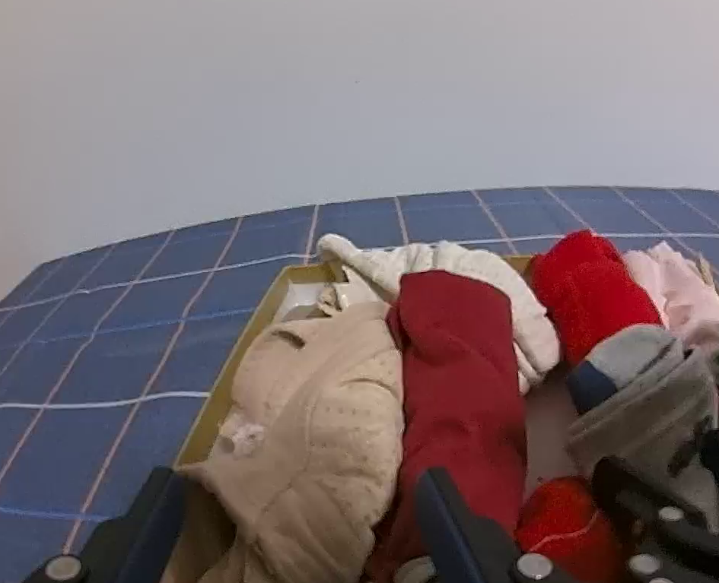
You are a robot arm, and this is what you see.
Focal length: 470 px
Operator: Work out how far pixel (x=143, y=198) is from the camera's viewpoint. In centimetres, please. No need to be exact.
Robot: 53 cm
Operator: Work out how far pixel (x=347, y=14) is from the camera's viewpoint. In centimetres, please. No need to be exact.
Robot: 43 cm
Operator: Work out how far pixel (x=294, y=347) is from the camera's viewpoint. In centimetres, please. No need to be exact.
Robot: 17 cm
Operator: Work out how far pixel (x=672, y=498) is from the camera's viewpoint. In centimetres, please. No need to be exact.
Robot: 10 cm
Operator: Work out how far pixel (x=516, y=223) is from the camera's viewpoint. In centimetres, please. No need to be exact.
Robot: 43 cm
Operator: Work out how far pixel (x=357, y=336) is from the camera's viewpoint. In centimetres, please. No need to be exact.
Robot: 18 cm
